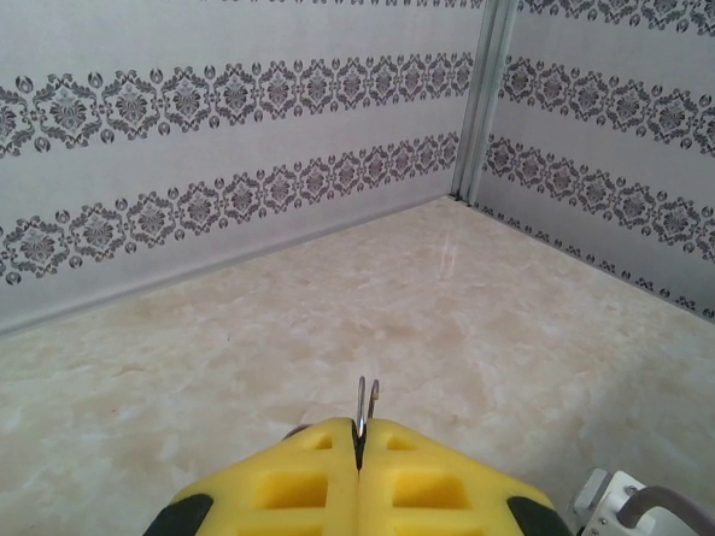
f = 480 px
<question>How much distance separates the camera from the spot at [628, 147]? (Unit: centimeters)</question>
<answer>approximately 68.9 cm</answer>
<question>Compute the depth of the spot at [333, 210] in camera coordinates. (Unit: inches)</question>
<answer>approximately 29.5 in</answer>
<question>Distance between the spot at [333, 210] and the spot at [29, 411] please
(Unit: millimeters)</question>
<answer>approximately 476 mm</answer>
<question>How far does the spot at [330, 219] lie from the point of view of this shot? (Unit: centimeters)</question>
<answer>approximately 75.4 cm</answer>
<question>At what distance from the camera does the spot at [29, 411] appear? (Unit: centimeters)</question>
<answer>approximately 40.3 cm</answer>
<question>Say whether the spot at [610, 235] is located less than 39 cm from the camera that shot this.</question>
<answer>no</answer>
